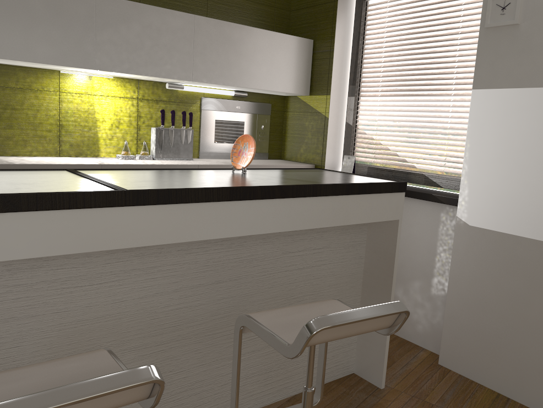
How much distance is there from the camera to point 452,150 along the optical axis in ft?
10.4

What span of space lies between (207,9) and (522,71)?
2.24 m

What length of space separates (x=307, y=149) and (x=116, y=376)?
318cm

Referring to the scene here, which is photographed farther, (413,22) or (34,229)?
(413,22)

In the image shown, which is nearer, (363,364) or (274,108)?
(363,364)

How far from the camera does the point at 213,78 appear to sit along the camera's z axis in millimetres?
3387

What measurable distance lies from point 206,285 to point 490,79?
6.13 feet

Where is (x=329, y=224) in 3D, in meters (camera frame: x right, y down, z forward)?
(0.26, 0.09, 2.20)

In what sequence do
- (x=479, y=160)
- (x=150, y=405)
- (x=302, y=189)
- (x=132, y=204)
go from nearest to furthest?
(x=150, y=405) → (x=132, y=204) → (x=302, y=189) → (x=479, y=160)

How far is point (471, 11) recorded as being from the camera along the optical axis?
11393mm

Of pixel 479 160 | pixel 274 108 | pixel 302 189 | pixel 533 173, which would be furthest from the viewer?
pixel 274 108

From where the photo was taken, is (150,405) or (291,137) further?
(291,137)

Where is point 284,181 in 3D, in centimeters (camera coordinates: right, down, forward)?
(6, -10, 220)

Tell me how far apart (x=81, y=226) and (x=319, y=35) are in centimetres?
286

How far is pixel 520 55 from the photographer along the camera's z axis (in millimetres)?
2505

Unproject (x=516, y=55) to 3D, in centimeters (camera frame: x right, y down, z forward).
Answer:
(127, -77, 252)

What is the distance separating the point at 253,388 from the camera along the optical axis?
236 centimetres

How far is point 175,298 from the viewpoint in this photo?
2015 millimetres

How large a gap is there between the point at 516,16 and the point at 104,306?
240 cm

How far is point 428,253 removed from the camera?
3132mm

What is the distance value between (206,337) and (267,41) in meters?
2.32

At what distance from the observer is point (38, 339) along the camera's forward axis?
5.61 ft

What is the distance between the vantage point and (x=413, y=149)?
3429 mm
